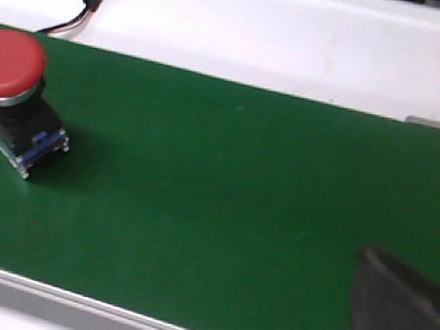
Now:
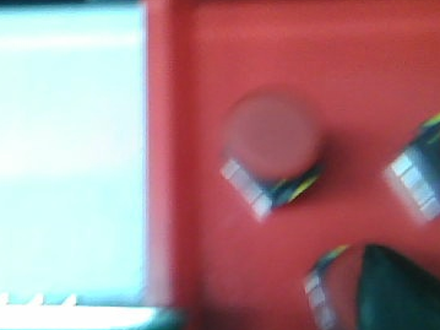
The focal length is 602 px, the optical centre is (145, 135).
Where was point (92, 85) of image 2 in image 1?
[424, 51]
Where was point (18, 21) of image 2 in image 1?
[369, 2]
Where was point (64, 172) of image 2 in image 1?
[400, 96]
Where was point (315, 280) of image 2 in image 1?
out of view
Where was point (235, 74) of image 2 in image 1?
out of view
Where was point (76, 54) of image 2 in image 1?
[412, 31]
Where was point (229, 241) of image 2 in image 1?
out of view
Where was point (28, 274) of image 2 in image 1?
hidden
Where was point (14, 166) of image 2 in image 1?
[361, 83]
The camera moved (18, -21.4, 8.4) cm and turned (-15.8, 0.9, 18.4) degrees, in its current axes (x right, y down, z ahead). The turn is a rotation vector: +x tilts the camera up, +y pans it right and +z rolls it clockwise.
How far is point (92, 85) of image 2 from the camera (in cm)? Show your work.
In image 1: (424, 51)
Lens distortion: small
Without the rotation = (424, 51) rotated by (15.8, -0.9, -18.4) degrees = (368, -220)
Parallax in y = -220 − 85 = -305 px
Pixels from centre = -220 − 135 = -355 px
Depth = (focal length × move down − pixels from centre × move ahead) ÷ parallax = (602 × (-21.4) − (-355) × 8.4) ÷ (-305) = (-12882.8 − (-2982)) ÷ (-305) = -9900.8 ÷ (-305) = 32.5 cm
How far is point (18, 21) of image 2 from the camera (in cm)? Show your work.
In image 1: (369, 2)
Lens distortion: small
Without the rotation = (369, 2) rotated by (15.8, -0.9, -18.4) degrees = (297, -259)
Parallax in y = -259 − 21 = -280 px
Pixels from centre = -259 − 135 = -394 px
Depth = (focal length × move down − pixels from centre × move ahead) ÷ parallax = (602 × (-21.4) − (-394) × 8.4) ÷ (-280) = (-12882.8 − (-3309.6)) ÷ (-280) = -9573.2 ÷ (-280) = 34.2 cm
